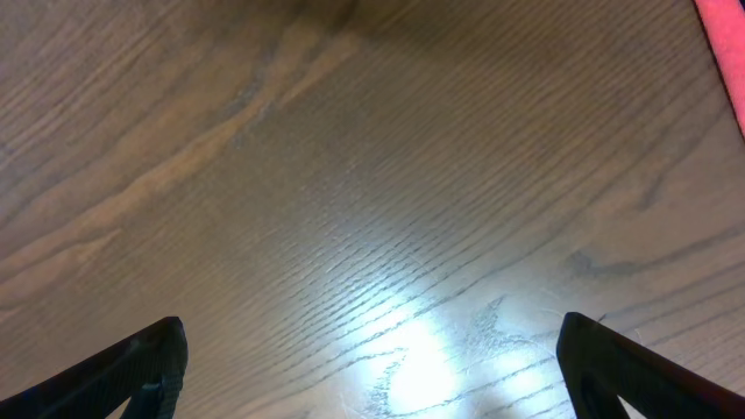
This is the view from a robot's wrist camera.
Q: How far must the end effector travel sideways and vertically to aim directly at the fabric near (719,33) (inches)? No need to be exact.
A: 8 inches to the right, 3 inches up
Q: If the hand keeps moving straight where it points, how far until the fingertips are level with the fabric near (719,33) (inches)? No need to be exact.
A: about 6 inches
